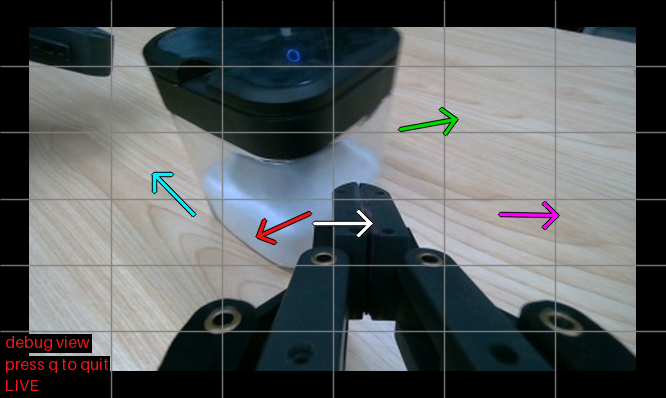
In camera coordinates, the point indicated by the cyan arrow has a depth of 7 in.
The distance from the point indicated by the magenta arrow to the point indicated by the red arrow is 6 in.
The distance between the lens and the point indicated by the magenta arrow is 7 in.
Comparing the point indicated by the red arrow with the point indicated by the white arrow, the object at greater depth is the point indicated by the red arrow.
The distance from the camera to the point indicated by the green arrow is 9 in.
